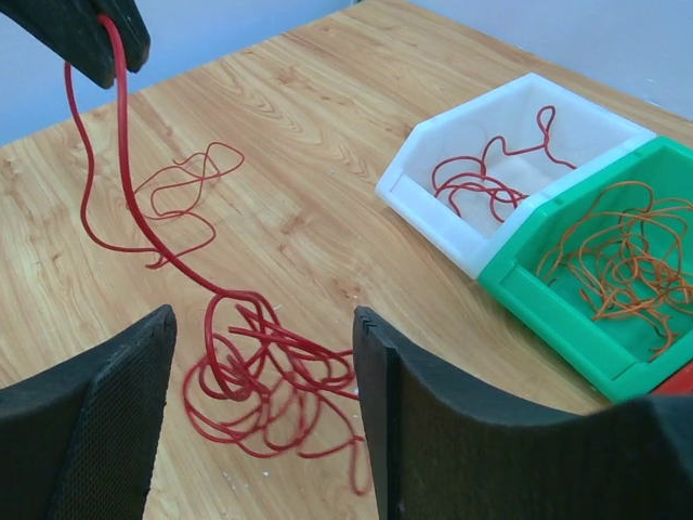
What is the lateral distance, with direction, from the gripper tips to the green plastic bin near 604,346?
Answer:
206 mm right
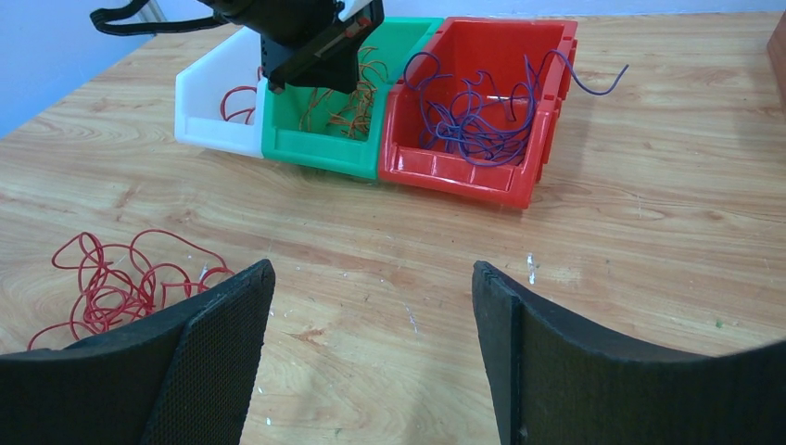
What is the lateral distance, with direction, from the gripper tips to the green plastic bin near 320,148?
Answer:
54 mm left
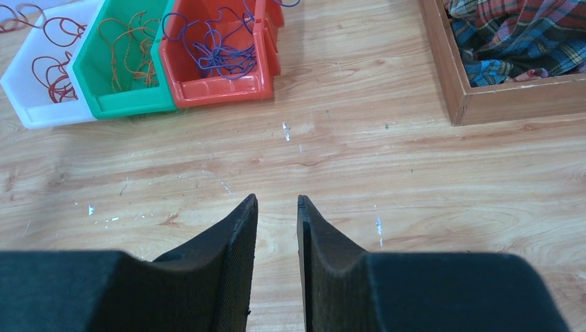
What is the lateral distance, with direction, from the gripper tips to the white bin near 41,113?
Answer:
332 mm left
